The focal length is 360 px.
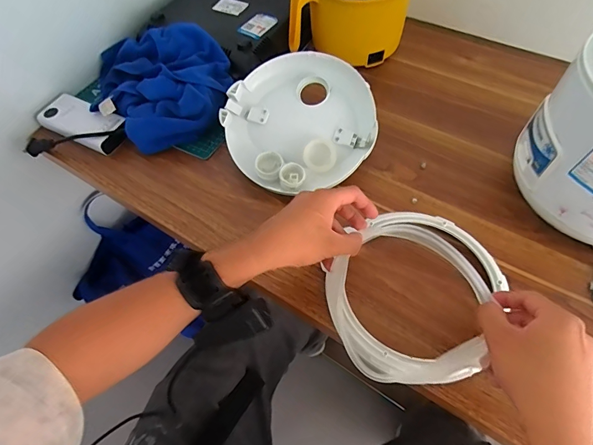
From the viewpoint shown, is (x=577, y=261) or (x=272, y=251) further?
(x=577, y=261)

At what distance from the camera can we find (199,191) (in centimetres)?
51.0

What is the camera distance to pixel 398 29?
1.968ft

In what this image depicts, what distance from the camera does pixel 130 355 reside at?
32.5cm

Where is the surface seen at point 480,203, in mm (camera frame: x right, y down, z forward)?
(243, -25, 475)

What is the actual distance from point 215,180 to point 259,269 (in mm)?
226

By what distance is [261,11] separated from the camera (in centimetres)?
63.2

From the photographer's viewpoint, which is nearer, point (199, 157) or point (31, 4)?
point (31, 4)

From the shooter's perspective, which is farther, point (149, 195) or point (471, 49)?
point (471, 49)

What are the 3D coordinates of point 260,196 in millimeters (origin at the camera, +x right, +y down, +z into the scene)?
(-51, -36, 501)

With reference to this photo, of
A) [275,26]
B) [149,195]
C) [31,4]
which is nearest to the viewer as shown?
[31,4]

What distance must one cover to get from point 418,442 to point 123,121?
0.663 metres

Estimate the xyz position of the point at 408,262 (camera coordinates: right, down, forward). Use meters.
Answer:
(0.135, 0.049, 0.436)

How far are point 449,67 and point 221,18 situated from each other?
423 millimetres

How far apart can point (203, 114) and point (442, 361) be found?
441mm

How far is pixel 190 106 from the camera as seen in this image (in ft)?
1.710

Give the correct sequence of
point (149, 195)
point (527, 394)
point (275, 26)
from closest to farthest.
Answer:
point (527, 394)
point (149, 195)
point (275, 26)

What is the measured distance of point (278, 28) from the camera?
2.035 feet

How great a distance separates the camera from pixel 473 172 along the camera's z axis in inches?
19.83

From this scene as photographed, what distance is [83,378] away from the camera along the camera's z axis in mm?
314

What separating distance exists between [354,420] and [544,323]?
86.1 centimetres

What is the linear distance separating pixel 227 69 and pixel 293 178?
23.1cm

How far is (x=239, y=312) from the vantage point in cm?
32.7
